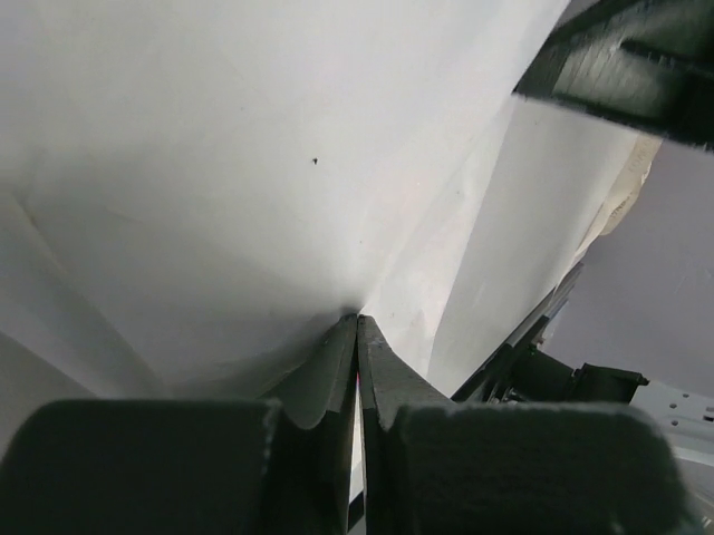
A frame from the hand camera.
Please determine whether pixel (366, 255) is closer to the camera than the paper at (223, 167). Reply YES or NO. NO
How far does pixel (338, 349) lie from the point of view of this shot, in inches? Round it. About 4 inches
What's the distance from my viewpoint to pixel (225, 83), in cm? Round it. About 7 centimeters
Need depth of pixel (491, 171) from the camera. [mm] About 193 millimeters
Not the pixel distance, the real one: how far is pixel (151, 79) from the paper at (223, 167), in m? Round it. About 0.02 meters
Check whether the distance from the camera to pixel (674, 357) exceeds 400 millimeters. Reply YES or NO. YES
